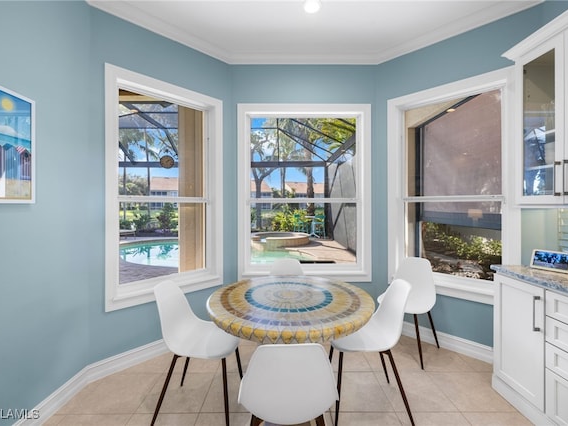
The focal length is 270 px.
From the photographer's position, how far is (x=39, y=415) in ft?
5.60

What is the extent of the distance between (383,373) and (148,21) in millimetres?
3581

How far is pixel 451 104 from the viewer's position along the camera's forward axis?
2577 mm

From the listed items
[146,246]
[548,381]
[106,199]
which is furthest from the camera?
[146,246]

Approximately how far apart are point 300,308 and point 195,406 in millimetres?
1056

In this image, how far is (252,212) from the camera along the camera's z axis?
303 centimetres

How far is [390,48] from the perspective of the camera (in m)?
2.74

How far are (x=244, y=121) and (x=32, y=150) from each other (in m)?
1.78

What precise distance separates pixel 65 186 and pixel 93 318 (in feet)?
3.41

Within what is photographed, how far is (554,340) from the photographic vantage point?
1.49 m

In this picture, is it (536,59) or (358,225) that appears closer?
(536,59)

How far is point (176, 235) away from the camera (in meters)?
2.75

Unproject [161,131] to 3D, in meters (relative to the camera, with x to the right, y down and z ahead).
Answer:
(-1.21, -0.80, 2.64)

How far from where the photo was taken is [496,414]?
1.69m

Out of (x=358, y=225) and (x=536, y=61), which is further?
(x=358, y=225)

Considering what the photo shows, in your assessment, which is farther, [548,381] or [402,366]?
[402,366]

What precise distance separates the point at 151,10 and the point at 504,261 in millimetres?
3709

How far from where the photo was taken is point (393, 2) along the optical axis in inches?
84.3

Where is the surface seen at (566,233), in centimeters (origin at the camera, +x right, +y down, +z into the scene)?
(211, 15, 193)

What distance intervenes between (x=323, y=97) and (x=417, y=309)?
2.31 metres

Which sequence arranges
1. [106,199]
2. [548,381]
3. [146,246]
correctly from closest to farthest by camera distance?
1. [548,381]
2. [106,199]
3. [146,246]

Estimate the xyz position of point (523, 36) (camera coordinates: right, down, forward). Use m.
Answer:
(1.96, -1.44, 2.12)

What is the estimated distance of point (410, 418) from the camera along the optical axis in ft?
5.13
